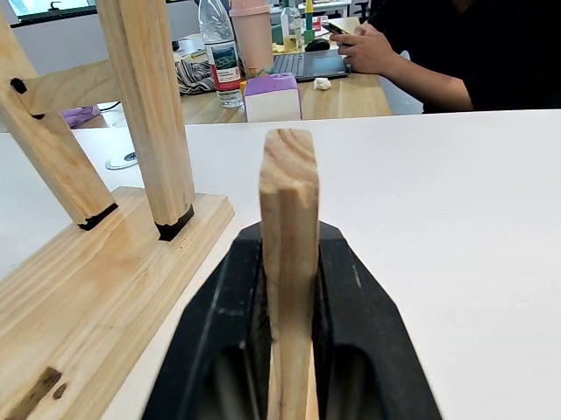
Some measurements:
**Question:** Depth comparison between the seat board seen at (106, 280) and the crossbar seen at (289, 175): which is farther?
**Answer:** seat board

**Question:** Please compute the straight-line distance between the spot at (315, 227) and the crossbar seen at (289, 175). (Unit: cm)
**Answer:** 1.3

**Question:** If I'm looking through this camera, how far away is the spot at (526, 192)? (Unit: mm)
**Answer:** 250

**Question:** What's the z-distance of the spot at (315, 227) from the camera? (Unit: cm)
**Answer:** 6.2

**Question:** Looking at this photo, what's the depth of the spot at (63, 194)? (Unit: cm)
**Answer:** 23.6

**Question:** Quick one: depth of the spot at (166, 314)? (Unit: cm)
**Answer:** 19.4

